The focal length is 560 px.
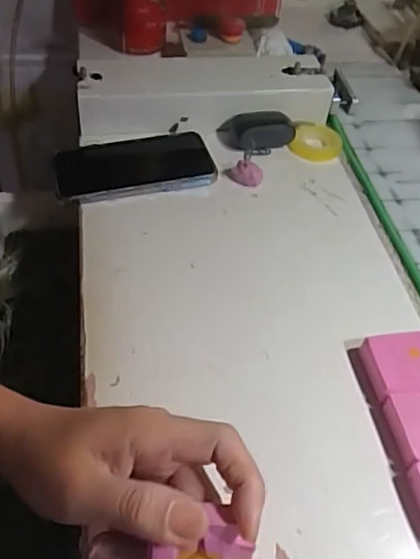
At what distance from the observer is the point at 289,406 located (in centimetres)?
37.7

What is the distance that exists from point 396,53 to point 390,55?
0.035ft

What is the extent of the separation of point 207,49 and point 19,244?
29.9 cm

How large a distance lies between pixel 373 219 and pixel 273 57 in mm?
230

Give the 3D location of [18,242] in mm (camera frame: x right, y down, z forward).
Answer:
(-199, -40, 568)

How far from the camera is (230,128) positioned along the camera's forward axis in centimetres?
56.4

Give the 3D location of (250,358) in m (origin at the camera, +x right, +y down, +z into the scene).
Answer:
(0.028, 0.055, 0.400)

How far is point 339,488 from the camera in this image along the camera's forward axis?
345mm

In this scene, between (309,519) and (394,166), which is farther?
(394,166)

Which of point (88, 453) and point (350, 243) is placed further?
point (350, 243)

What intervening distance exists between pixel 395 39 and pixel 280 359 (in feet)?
1.766

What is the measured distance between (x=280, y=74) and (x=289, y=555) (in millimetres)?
457

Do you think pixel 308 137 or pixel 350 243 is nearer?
pixel 350 243

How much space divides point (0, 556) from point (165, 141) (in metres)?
0.381

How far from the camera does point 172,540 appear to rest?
9.30 inches

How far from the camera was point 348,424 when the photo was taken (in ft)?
1.216

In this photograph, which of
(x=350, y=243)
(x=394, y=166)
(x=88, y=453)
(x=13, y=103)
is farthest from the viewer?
(x=13, y=103)

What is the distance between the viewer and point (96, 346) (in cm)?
39.3

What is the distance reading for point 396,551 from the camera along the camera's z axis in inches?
12.86

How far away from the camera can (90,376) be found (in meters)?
0.375

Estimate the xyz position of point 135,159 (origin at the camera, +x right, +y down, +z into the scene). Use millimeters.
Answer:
(-78, -126, 573)

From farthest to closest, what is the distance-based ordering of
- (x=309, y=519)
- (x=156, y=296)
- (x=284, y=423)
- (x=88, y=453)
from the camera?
(x=156, y=296) → (x=284, y=423) → (x=309, y=519) → (x=88, y=453)

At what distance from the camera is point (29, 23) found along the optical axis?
84.1 centimetres
